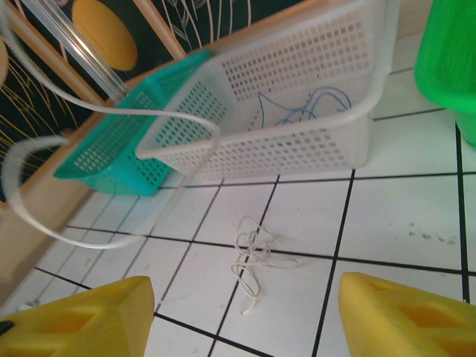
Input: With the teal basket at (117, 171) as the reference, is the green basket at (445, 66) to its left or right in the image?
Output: right
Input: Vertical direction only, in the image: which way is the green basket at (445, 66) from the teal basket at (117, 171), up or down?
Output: up
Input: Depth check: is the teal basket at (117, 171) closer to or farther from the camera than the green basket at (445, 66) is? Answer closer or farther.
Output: farther
